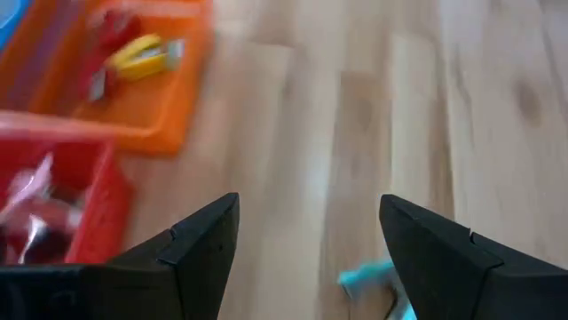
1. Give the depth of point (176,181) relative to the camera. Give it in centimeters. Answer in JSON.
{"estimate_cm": 20.0}
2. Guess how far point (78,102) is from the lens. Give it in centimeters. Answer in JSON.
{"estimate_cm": 21.4}
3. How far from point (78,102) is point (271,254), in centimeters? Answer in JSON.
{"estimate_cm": 18.3}
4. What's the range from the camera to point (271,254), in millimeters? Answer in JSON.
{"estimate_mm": 183}
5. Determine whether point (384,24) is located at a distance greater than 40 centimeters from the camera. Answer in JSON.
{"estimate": false}
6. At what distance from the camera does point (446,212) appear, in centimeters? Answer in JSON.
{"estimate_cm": 19.5}
